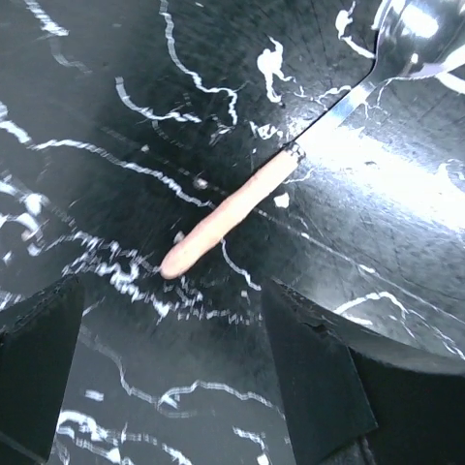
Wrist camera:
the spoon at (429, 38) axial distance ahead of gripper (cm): 6.3
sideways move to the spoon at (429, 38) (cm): 9.4 to the right
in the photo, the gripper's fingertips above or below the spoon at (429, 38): below
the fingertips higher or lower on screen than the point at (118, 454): higher
